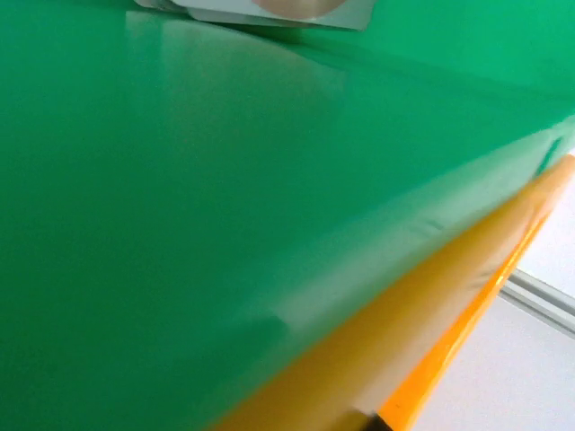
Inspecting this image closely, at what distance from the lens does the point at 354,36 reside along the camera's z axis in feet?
0.284

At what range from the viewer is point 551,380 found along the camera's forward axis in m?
0.359

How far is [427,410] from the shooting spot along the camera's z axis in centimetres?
36.4

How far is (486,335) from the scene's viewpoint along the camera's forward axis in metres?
0.396

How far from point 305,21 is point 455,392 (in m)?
0.413

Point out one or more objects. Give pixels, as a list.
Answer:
- green wall (180, 197)

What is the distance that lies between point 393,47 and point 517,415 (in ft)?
1.348

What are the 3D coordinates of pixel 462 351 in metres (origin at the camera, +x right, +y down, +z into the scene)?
(0.198, 0.155, 0.392)

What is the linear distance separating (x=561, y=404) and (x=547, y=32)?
0.422 meters

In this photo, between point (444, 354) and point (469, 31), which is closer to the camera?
point (469, 31)

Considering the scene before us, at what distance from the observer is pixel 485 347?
389 millimetres

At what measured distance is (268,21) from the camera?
0.068 metres

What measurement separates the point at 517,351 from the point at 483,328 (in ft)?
0.123

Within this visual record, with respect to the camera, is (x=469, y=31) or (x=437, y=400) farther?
(x=437, y=400)

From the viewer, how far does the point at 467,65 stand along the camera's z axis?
0.250ft

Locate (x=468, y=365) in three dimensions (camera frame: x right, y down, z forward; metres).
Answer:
(0.201, 0.166, 0.383)

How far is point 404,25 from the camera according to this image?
82 mm
